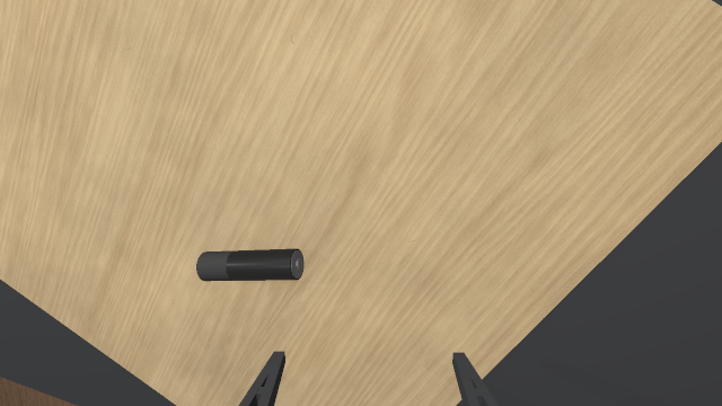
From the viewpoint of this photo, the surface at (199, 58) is 0.177 metres away.
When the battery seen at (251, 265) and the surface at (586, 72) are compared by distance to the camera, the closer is the surface at (586, 72).
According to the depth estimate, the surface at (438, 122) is 0.159 metres from the camera.
